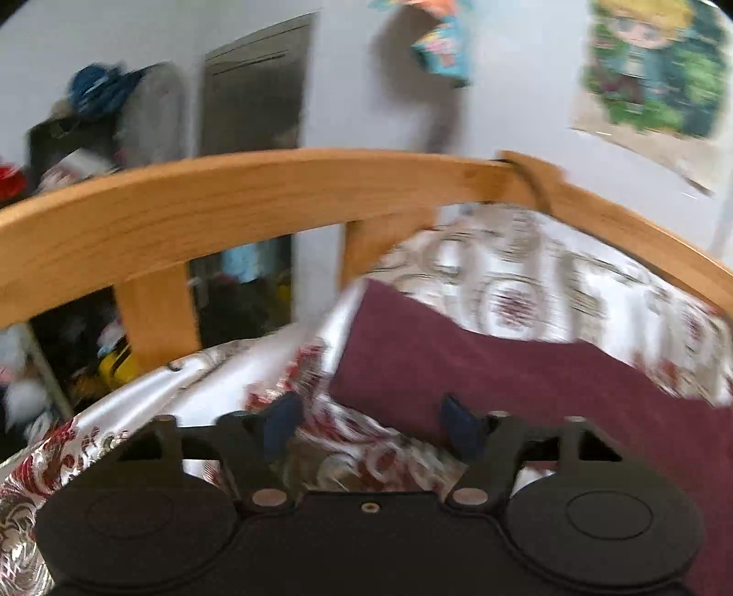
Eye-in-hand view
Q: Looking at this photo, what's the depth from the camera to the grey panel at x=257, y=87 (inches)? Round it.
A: 37 inches
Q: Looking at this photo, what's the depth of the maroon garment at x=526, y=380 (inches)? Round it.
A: 8 inches
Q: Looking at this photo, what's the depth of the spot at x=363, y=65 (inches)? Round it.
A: 26 inches
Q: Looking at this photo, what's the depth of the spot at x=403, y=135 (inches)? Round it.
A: 26 inches
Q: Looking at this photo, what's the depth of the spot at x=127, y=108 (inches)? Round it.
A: 41 inches
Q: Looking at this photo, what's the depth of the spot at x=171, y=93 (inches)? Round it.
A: 44 inches
